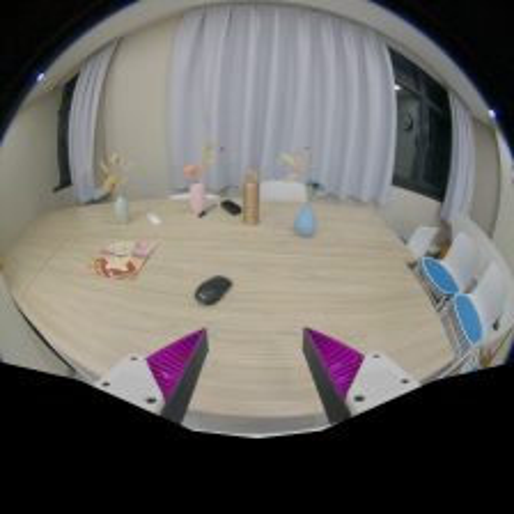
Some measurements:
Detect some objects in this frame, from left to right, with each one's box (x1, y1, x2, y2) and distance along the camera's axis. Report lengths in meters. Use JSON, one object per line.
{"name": "colorful magazine", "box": [87, 241, 156, 280], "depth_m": 0.585}
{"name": "artificial flower", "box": [106, 177, 117, 190], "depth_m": 0.674}
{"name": "green vase", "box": [115, 197, 131, 225], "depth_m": 0.769}
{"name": "artificial flower", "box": [184, 165, 200, 177], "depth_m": 0.746}
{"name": "pink vase", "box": [190, 181, 207, 213], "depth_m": 0.835}
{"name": "black computer mouse", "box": [195, 275, 232, 305], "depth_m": 0.489}
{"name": "small black object", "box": [220, 200, 241, 216], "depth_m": 0.903}
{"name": "brown bottle", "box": [243, 172, 259, 225], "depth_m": 0.724}
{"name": "blue vase", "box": [294, 204, 317, 236], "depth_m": 0.724}
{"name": "white blue chair", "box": [399, 227, 438, 262], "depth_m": 1.163}

